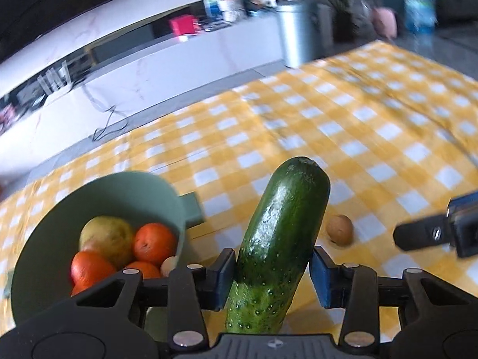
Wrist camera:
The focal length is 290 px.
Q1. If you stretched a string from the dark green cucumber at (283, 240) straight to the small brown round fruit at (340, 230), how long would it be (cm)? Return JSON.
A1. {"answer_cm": 14.4}

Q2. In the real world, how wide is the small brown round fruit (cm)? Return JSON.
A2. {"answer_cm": 2.7}

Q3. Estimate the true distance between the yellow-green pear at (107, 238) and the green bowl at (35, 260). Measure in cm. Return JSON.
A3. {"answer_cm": 9.6}

